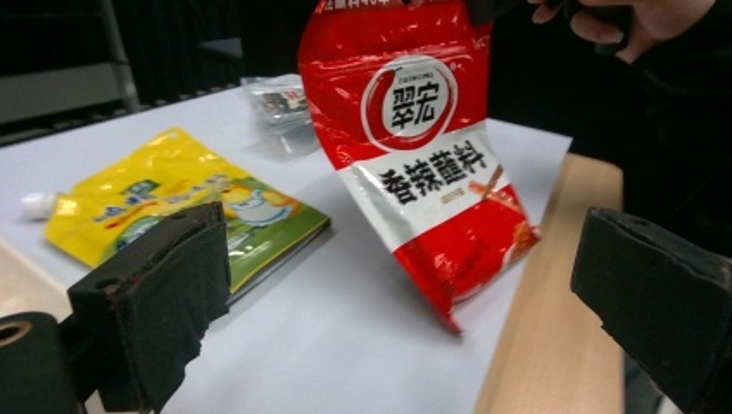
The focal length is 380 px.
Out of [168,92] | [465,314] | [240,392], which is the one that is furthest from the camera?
[168,92]

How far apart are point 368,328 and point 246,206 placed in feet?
0.44

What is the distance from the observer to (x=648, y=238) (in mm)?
72

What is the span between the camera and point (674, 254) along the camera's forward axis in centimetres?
6.7

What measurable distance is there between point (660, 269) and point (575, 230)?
0.34 m

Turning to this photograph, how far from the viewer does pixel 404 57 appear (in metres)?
0.25

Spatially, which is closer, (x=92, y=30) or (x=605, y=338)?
(x=605, y=338)

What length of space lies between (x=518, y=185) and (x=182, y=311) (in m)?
0.38

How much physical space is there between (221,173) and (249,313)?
0.16 metres

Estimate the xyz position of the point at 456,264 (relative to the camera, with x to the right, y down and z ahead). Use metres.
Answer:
(0.057, 0.036, 0.236)

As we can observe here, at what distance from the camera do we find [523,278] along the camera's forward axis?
30.5cm

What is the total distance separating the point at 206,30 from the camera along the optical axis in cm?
224.0

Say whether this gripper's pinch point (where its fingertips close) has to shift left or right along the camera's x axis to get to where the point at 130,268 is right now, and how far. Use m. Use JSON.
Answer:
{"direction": "left", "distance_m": 0.048}

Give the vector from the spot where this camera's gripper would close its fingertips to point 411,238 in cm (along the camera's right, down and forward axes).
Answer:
(1.8, 1.2, 11.4)

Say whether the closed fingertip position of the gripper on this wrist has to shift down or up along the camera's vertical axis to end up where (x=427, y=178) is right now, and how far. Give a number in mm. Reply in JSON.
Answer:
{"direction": "up", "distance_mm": 27}

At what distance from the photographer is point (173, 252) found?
0.07m

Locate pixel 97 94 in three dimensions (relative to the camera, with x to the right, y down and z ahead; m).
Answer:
(-1.124, -0.475, 1.555)

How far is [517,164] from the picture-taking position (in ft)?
1.45

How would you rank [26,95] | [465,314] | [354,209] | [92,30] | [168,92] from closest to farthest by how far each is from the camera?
[465,314], [354,209], [26,95], [92,30], [168,92]

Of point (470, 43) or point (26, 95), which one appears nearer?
point (470, 43)

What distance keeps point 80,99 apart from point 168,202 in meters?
1.65

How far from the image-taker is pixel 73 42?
149.2 cm

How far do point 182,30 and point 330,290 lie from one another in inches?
93.73

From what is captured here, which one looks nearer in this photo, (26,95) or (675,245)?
(675,245)

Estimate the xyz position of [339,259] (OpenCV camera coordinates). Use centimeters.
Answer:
(-2.0, 3.9, 27.8)

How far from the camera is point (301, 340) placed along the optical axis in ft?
0.71

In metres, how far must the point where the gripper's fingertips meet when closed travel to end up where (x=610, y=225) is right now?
0.06
